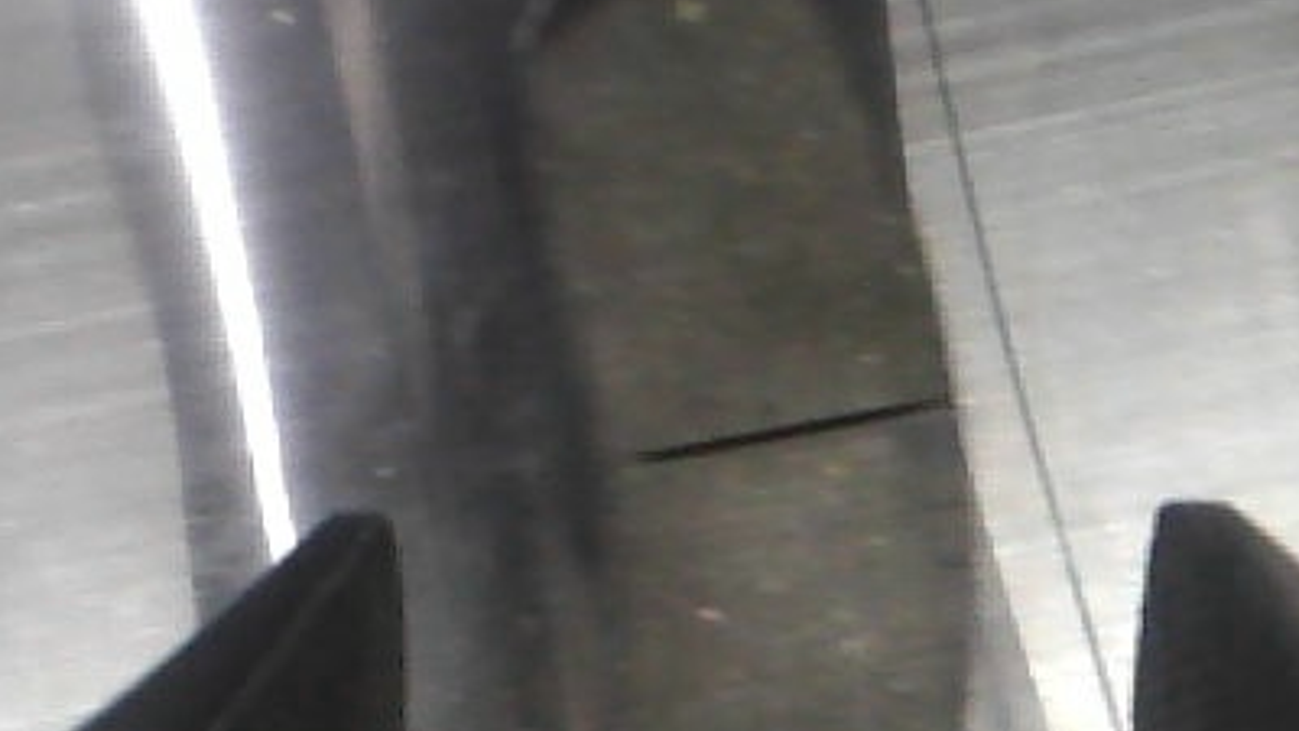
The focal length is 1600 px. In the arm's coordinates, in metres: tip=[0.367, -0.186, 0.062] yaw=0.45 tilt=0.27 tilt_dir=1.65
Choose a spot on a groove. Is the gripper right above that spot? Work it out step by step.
Groove: at (790, 430)
Spot straight below the gripper: (730, 453)
Error right in the picture ≈ 0.006 m
Error up in the picture ≈ 0.003 m
Picture right, in the arm's axes = (cos(yaw), sin(yaw)) = (cos(0.45), sin(0.45)) = (0.900, 0.435)
Picture up, in the arm's axes = (-sin(yaw), cos(yaw)) = (-0.435, 0.900)
Move = error right * picture right + error up * picture up = 0.006 * (0.900, 0.435) + 0.003 * (-0.435, 0.900) = (0.004, 0.005) m
Target = tip + move = (0.367, -0.186) + (0.004, 0.005) = (0.371, -0.181) m
Length of the move = sqrt(0.004^2 + 0.005^2) = 0.006 m
Lined up (within 0.02 m)? 0.006 < 0.02, so yes
